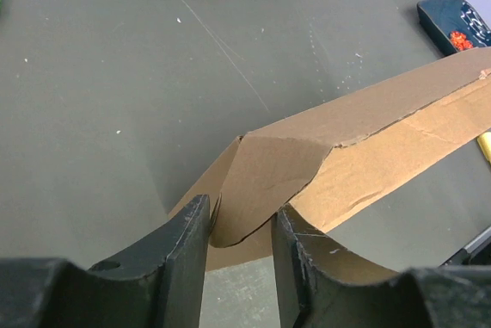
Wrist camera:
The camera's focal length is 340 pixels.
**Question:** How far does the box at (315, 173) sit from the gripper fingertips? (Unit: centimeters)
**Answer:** 4.0

